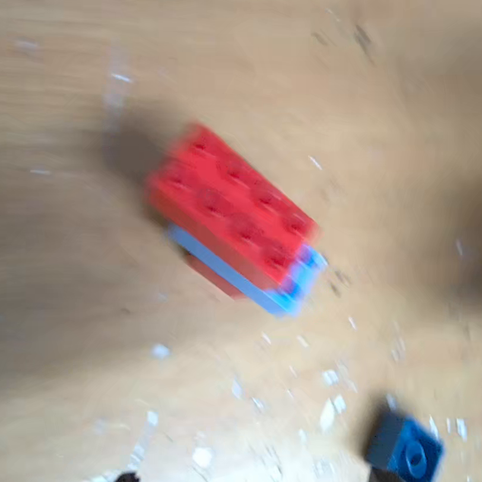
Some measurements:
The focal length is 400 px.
> Width of the red toy brick located at (208, 192) please. I need it in centimetres.
3.4 cm
> If you measured the red toy brick located at (208, 192) with a tape, what would you get along its longest side, in centimetres?
6.1 cm
> Work out how far the dark-blue square located at (406, 449) is from the camera's viewpoint. I need it in centimetres.
22.4 cm
